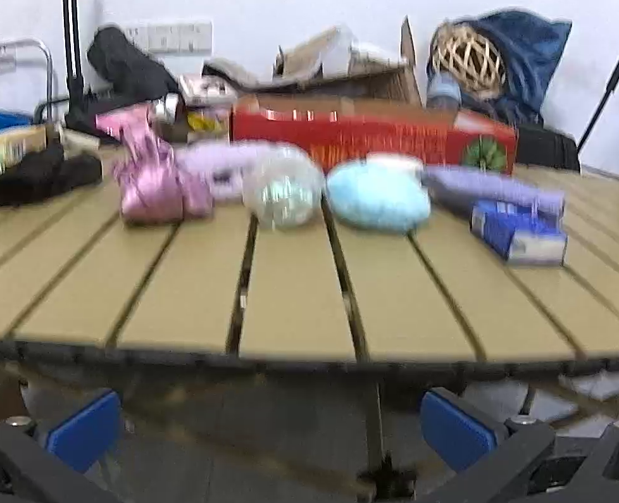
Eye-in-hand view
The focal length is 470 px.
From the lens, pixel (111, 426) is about 4.8 in away.
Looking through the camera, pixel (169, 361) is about 8.0 in away.
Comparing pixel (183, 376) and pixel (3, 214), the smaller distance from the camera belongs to pixel (183, 376).
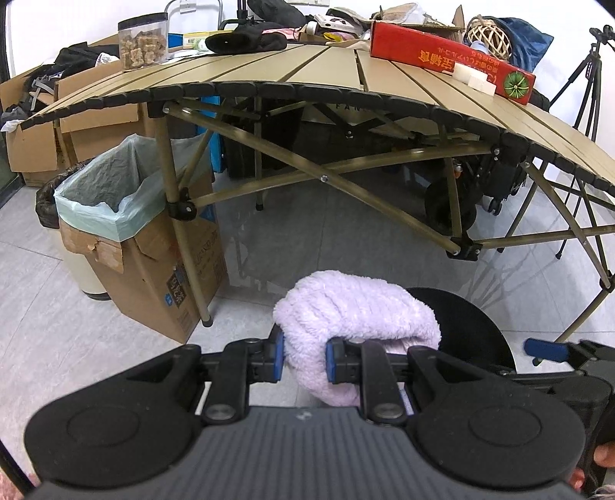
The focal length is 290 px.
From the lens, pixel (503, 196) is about 36.0 in away.
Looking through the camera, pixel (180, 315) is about 19.8 in away.
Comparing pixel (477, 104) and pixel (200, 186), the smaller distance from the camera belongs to pixel (477, 104).
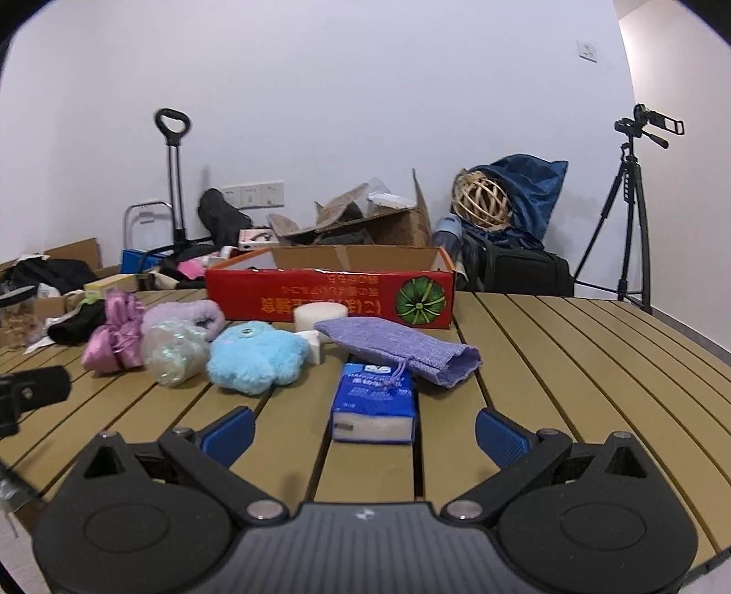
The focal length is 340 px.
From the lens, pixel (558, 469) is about 3.0 in away.
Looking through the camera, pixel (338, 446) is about 8.3 in away.
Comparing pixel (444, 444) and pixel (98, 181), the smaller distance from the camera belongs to pixel (444, 444).
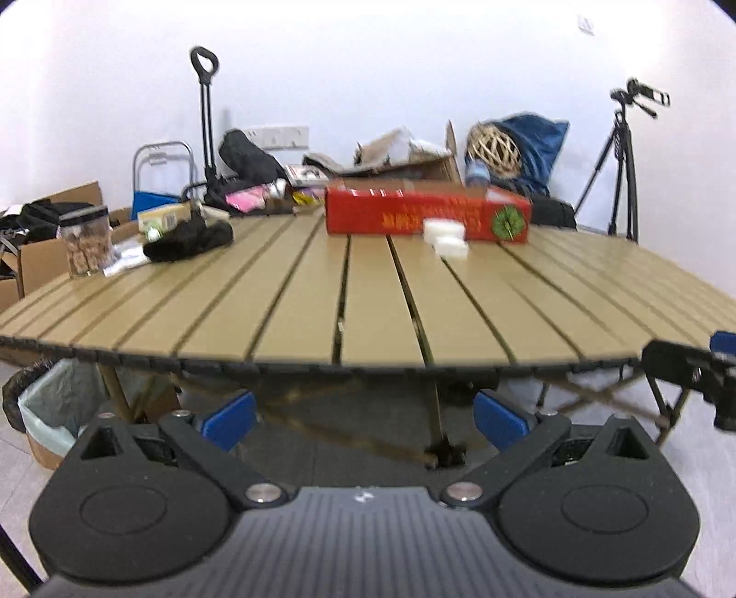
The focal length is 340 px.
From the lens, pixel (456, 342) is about 9.4 in away.
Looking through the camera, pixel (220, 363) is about 8.3 in away.
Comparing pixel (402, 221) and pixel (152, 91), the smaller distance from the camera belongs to pixel (402, 221).
